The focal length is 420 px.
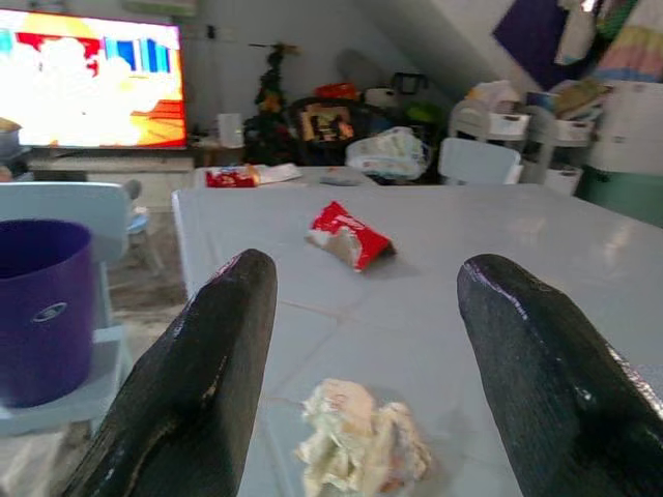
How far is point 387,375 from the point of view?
0.298 meters

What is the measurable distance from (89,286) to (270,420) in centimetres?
71.4

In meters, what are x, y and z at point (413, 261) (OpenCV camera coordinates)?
(0.097, 0.025, 0.484)

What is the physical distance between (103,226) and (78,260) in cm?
21.6

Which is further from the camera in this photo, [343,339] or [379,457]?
[343,339]

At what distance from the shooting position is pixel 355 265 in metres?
0.445

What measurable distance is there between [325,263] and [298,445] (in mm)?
240

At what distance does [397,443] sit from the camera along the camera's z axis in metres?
0.204

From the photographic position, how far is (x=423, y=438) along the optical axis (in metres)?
0.248

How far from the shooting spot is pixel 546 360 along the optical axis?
0.213 feet

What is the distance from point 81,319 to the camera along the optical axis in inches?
31.96

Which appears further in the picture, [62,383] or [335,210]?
[62,383]

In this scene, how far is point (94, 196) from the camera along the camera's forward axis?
95.6cm

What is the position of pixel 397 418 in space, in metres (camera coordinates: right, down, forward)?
(0.034, 0.091, 0.213)

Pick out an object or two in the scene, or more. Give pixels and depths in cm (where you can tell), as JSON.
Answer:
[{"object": "red wrapper", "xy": [348, 236], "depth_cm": 46.6}, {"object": "purple bin", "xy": [39, 310]}]

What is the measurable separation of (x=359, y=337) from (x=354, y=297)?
62mm

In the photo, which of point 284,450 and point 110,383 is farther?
point 110,383

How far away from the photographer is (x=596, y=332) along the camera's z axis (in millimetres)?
67
